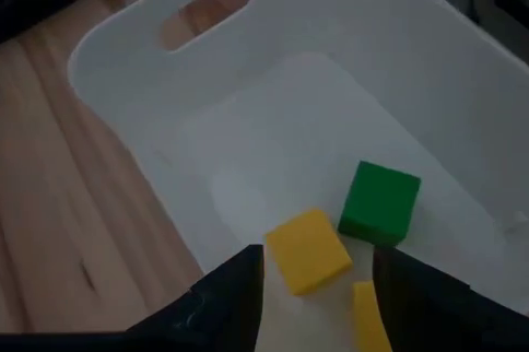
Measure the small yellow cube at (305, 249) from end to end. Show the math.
Actual size: about 3.2 cm
Edge pixels: (290, 221), (324, 282)
Apparent size = sqrt((324 - 290)^2 + (282 - 221)^2) = 70 px
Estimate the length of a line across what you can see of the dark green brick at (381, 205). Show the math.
Actual size: about 2.9 cm
Edge pixels: (348, 196), (411, 215)
Apparent size = sqrt((411 - 348)^2 + (215 - 196)^2) = 66 px
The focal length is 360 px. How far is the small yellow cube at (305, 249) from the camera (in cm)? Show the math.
Distance = focal length * actual size / apparent size = 360 * 3.2 / 70 = 16.5 cm
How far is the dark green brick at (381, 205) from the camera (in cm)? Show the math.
Distance = focal length * actual size / apparent size = 360 * 2.9 / 66 = 15.8 cm
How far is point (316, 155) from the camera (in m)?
0.209
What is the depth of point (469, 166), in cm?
17.9
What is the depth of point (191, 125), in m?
0.224
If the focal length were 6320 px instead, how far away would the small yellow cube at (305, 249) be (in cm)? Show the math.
Distance = focal length * actual size / apparent size = 6320 * 3.2 / 70 = 288.9 cm
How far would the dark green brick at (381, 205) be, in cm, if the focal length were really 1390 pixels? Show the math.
Distance = focal length * actual size / apparent size = 1390 * 2.9 / 66 = 61.1 cm
